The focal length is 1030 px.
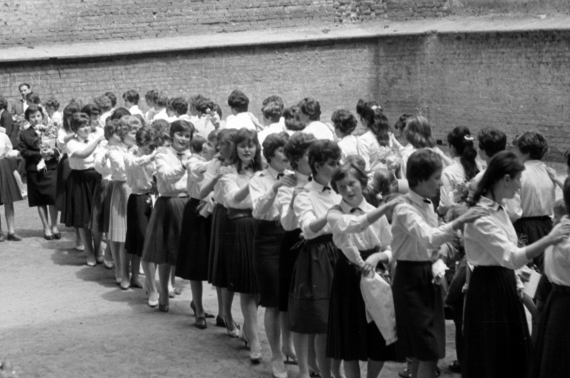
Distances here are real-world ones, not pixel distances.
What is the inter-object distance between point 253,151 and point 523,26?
10.4 m

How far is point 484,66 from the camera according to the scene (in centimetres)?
1838

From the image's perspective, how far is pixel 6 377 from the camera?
3.08 m

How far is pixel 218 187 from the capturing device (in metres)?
8.29

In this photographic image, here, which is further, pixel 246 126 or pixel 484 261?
pixel 246 126

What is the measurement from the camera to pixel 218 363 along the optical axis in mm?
8234

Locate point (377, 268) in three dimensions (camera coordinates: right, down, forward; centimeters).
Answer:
(60, 52, 672)

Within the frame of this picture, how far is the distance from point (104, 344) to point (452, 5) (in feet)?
42.2

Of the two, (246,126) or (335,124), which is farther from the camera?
(246,126)

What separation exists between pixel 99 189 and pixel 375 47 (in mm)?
11140

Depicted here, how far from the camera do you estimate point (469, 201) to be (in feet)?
19.7

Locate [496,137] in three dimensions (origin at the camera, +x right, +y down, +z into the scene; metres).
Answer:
(1.54, -0.37, 7.47)

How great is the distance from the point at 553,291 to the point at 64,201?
8.01 m

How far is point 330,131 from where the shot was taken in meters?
10.5

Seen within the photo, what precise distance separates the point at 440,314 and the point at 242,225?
2473 millimetres

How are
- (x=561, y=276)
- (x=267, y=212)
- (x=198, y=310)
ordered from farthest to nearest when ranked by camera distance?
(x=198, y=310), (x=267, y=212), (x=561, y=276)

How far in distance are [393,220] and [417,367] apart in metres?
0.93

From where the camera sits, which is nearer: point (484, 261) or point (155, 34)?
point (484, 261)

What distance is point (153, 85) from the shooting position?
19.5 metres

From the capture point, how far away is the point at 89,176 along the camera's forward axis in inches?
460

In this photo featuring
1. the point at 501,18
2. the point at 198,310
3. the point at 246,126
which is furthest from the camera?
the point at 501,18

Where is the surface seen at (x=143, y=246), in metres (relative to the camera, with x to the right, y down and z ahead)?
(-1.36, 0.55, 9.96)

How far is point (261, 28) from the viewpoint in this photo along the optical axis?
815 inches
